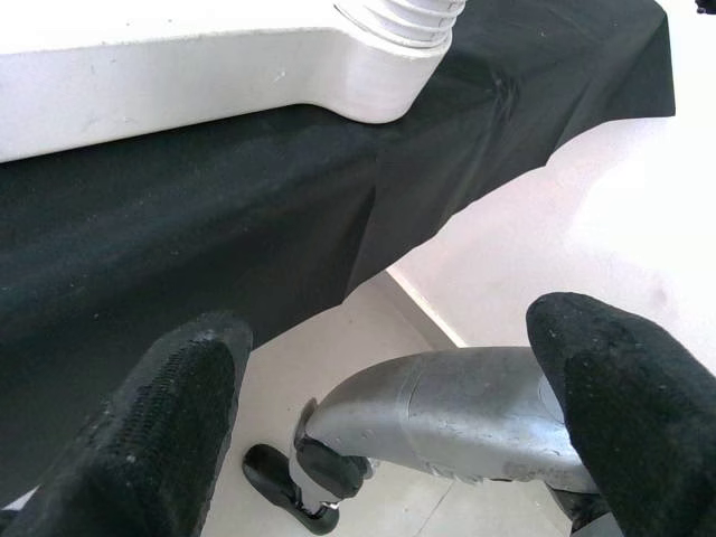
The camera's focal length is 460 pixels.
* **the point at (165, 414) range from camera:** 7 centimetres.
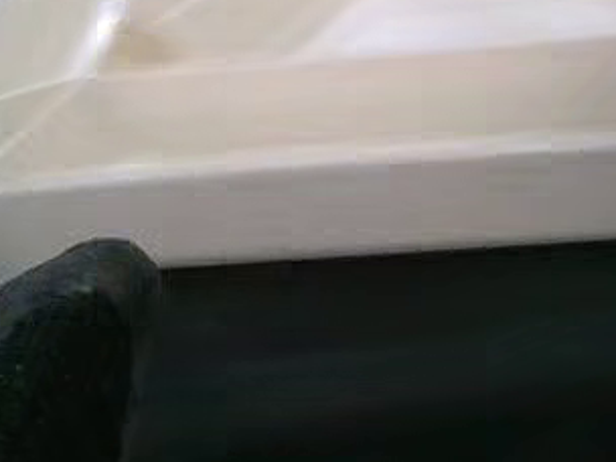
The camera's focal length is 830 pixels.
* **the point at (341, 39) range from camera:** 28 centimetres.
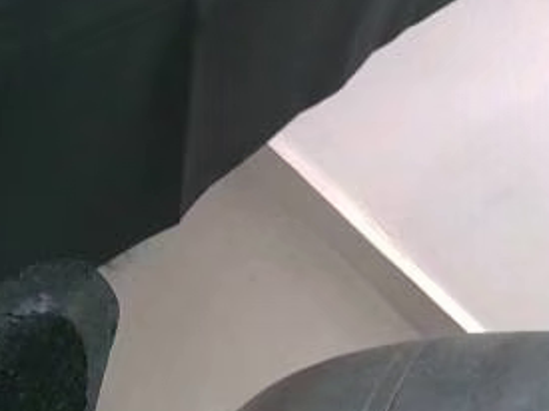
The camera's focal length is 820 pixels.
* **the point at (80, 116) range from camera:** 24 centimetres.
